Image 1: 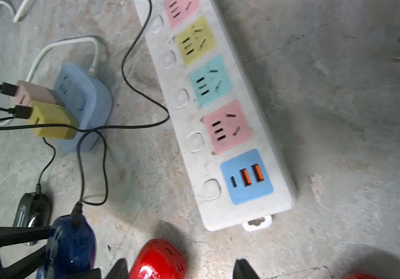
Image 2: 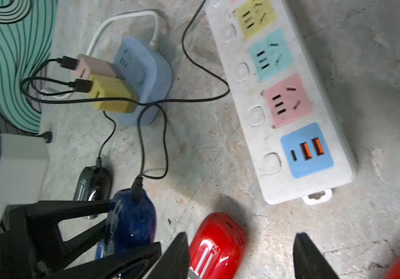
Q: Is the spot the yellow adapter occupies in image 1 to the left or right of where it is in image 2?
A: left
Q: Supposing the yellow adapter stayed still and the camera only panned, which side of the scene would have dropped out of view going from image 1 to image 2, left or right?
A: right
